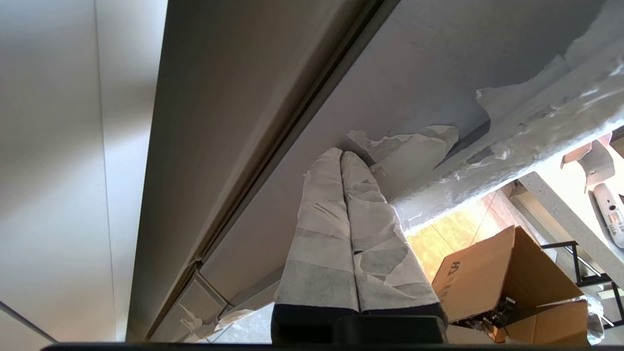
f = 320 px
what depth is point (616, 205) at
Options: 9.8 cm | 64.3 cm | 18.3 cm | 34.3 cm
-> 64.3 cm
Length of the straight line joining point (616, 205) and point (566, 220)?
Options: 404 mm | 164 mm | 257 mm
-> 164 mm
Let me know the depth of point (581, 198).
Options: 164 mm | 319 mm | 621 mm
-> 621 mm
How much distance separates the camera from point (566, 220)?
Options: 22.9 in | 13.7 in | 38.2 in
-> 22.9 in
